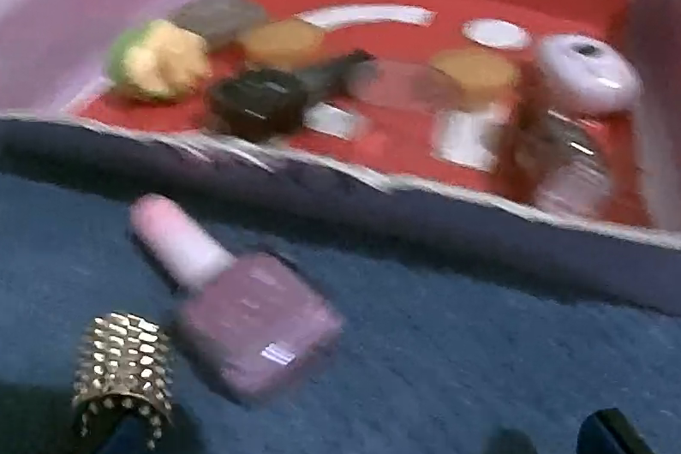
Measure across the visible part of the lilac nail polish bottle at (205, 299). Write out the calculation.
Real span ≈ 2.9 cm
Opposite edges: (177, 326), (255, 252)
Span in the image = √((255 - 177)² + (326 - 252)²) = 108 px
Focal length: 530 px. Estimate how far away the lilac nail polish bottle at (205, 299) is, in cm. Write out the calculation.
Distance from the camera = focal length × real span / span in the image = 530 × 2.9 / 108 = 14.2 cm
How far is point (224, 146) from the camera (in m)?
0.142
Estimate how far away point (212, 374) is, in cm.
14.1
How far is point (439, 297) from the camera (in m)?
0.159
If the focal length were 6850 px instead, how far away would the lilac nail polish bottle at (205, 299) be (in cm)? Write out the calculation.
Distance from the camera = focal length × real span / span in the image = 6850 × 2.9 / 108 = 183.9 cm
